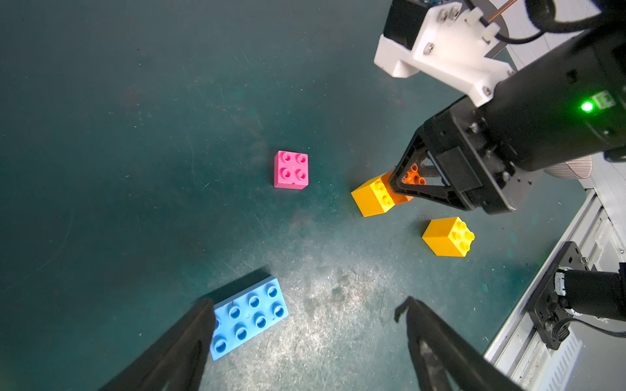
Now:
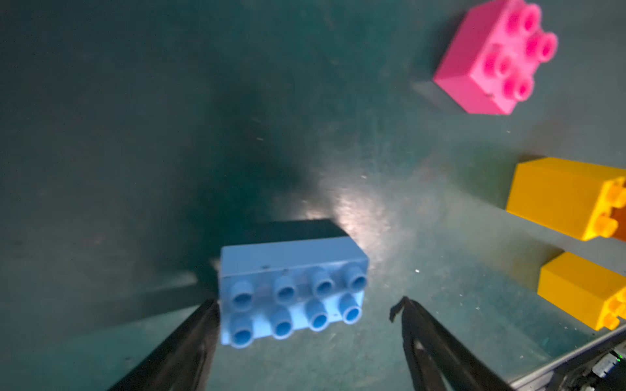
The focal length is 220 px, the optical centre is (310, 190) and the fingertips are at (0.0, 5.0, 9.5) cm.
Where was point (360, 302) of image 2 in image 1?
[283, 303]
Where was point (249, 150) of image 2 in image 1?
[201, 257]
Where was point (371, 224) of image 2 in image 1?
[281, 263]
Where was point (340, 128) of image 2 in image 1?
[240, 227]
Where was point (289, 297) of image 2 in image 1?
[239, 314]
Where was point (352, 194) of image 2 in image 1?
[261, 252]
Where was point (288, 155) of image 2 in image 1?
[220, 250]
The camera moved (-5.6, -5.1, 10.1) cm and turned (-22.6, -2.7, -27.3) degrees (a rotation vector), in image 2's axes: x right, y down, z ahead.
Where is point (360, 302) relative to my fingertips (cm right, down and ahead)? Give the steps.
In image 1: (283, 303)
Lens distortion: small
Without the rotation = (283, 303) rotated by (22.6, 2.7, 27.3) degrees = (271, 191)
Shift in y = 191 - 302 = -111 px
Pixels from centre = 191 - 190 = 1 px
Depth = (focal length × move down - pixels from centre × move ahead) / shift = (220 × (-5.1) - 1 × 10.1) / (-111) = (-1122 - 10.1) / (-111) = -1132.1 / (-111) = 10.2 cm
Right of the camera ≈ 2.3 cm
Down from the camera ≈ 4.9 cm
From the fingertips = (right, down, depth) - fingertips = (2.3, 4.9, 10.2) - (0.0, 5.0, 9.5) = (2.3, -0.1, 0.7) cm
Between the fingers? maybe
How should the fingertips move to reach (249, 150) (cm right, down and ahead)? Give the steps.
In image 1: (201, 257)
Lens distortion: small, but non-square pixels can throw off triangulation
Estimated depth ≈ 8.4 cm
Right of the camera = (x - centre x) × depth / focal length = (249 - 310) × 8.4 / 220 = -2.3 cm
Down from the camera = (y - centre y) × depth / focal length = (150 - 190) × 8.4 / 220 = -1.5 cm
From the fingertips = (right, down, depth) - fingertips = (-2.3, -1.5, 8.4) - (0.0, 5.0, 9.5) = (-2.3, -6.5, -1.1) cm
Between the fingers? no
